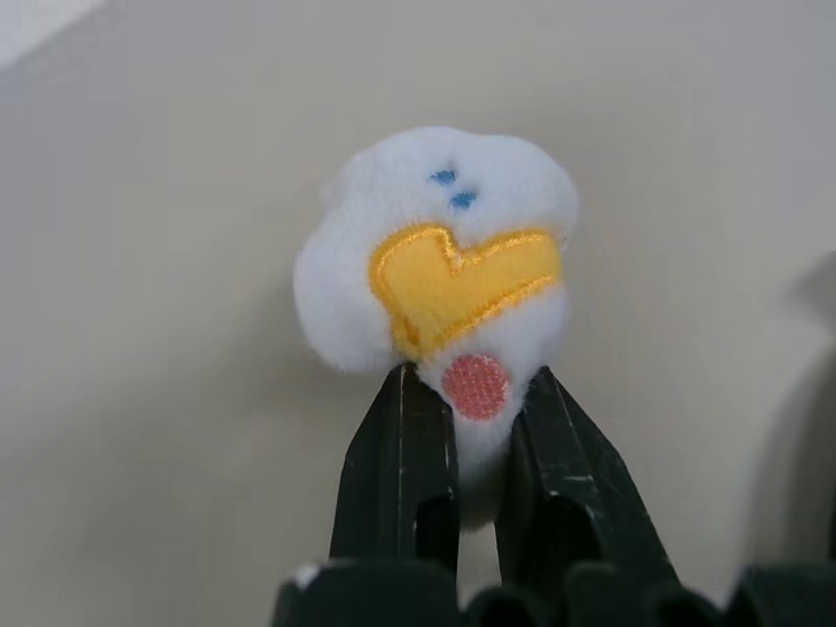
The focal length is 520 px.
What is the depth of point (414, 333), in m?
0.08
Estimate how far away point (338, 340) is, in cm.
8.5
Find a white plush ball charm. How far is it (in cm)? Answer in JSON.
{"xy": [439, 237], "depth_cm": 8.2}
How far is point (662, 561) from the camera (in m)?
0.06
